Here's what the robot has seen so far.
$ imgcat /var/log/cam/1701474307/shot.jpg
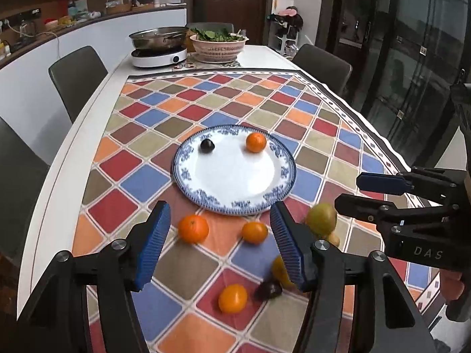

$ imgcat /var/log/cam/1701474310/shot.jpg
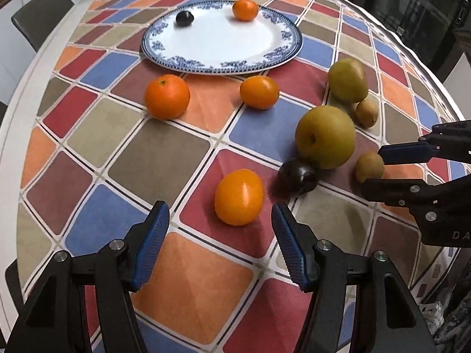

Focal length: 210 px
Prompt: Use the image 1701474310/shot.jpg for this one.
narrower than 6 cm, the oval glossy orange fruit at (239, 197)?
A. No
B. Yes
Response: B. Yes

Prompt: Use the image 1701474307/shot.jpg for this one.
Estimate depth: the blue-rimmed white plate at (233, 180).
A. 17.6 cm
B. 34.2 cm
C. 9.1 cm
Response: B. 34.2 cm

